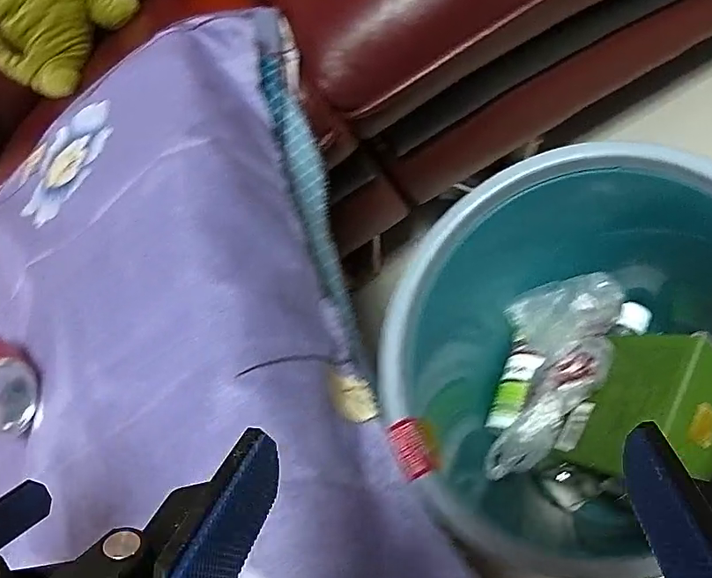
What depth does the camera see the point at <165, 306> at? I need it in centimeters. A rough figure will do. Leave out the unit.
30
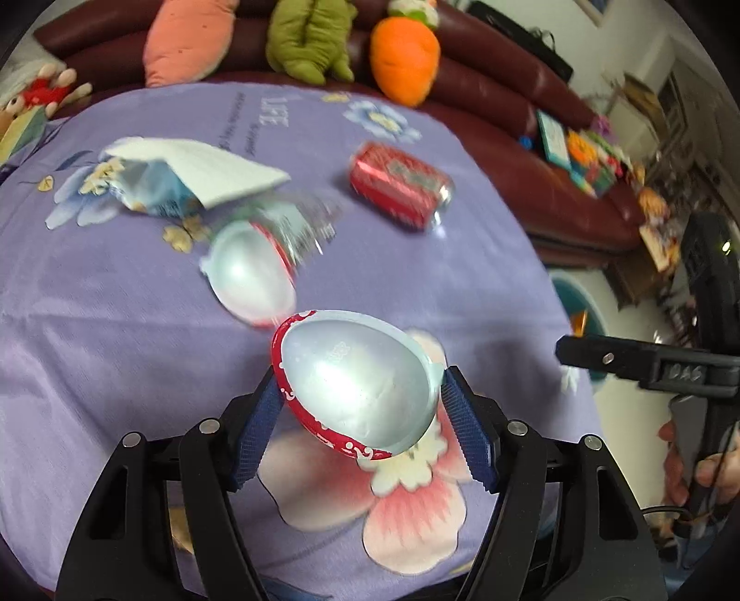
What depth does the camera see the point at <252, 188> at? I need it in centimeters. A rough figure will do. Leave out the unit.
20
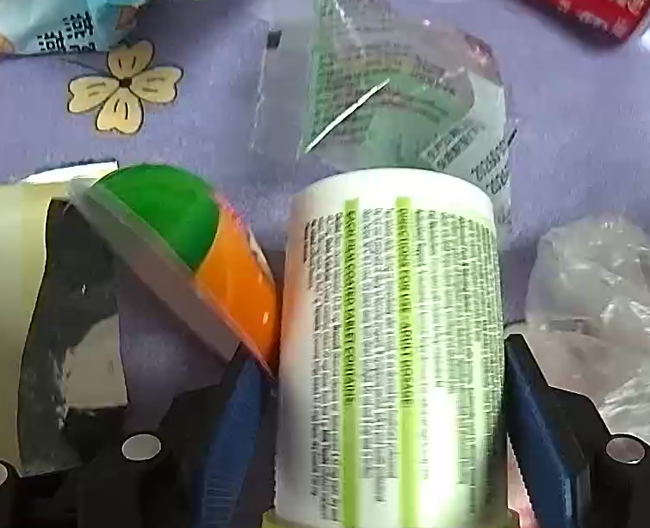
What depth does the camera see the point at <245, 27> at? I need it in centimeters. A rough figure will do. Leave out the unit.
18
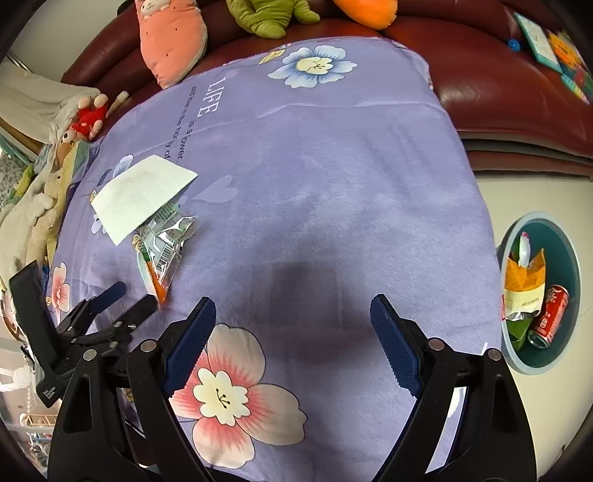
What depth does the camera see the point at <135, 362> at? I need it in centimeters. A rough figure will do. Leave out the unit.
6
